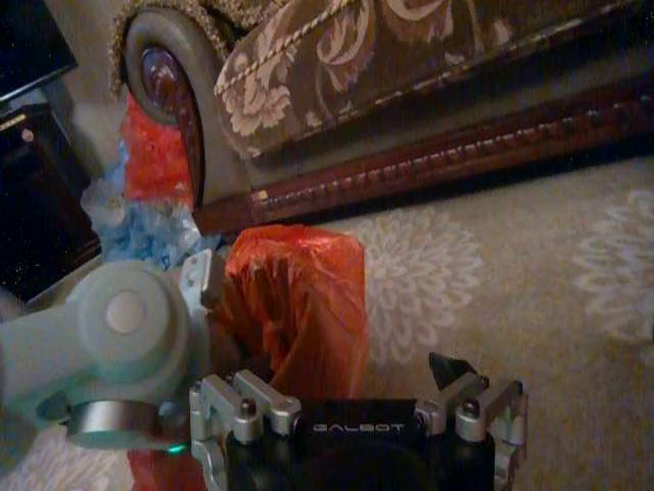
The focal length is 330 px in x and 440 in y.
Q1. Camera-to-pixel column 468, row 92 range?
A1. 71.6 centimeters

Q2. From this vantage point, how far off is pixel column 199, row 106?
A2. 94.5 centimeters

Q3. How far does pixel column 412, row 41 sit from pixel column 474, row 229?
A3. 34.8 centimeters

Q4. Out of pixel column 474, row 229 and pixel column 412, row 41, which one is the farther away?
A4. pixel column 474, row 229

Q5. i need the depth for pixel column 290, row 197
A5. 97.5 centimeters

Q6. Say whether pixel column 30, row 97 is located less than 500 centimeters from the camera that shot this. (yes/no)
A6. yes

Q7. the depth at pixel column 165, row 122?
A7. 100.2 centimeters

